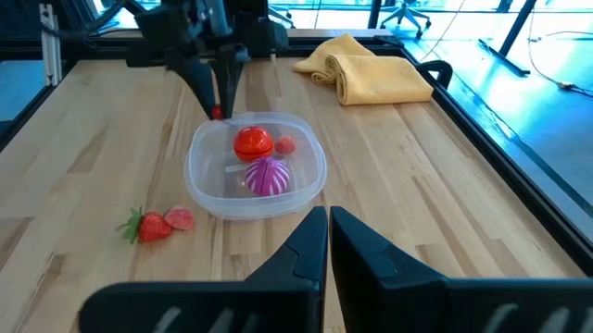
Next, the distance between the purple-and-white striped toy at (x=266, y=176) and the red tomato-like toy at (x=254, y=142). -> approx. 5.6cm
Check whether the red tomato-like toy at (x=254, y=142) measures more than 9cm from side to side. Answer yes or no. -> no
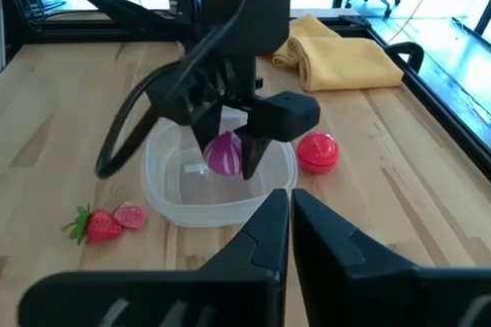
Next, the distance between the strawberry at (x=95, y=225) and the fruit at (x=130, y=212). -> approx. 3.7cm
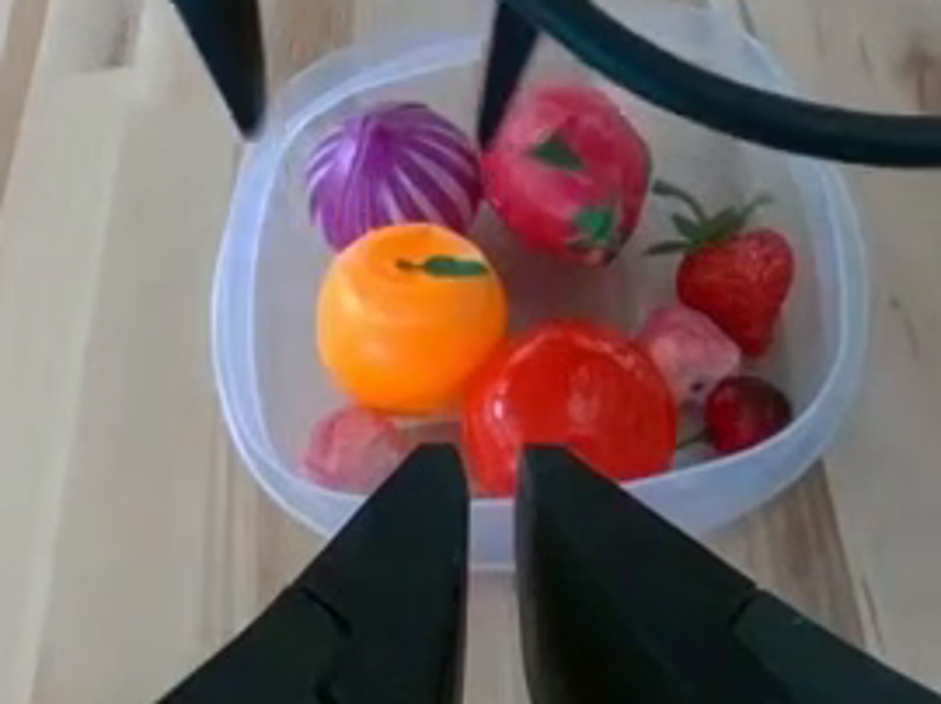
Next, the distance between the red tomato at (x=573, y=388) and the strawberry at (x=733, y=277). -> approx. 6.0cm
